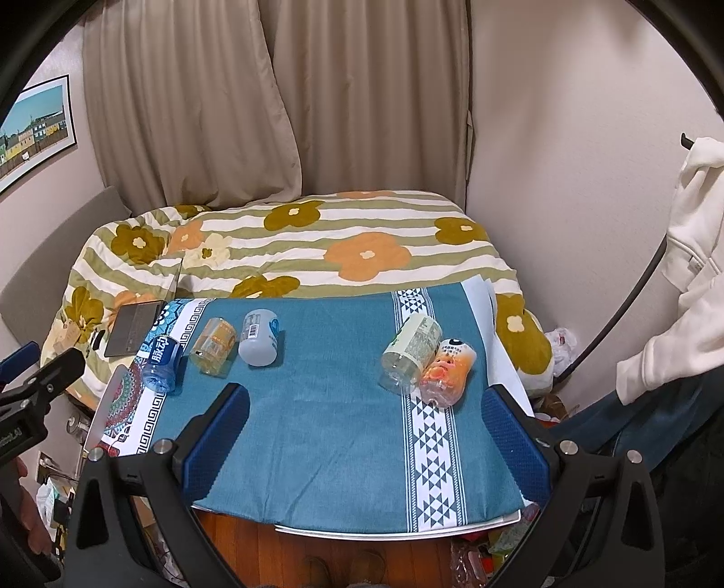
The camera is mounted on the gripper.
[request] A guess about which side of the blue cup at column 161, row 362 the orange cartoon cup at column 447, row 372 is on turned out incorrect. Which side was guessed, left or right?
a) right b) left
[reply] b
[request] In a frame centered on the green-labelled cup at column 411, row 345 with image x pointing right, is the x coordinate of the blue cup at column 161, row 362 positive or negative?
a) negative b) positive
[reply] a
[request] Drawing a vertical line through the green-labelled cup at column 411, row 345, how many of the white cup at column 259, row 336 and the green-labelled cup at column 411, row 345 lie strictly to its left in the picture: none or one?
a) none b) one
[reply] b
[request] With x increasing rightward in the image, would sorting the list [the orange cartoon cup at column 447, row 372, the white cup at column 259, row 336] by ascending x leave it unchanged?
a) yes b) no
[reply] b
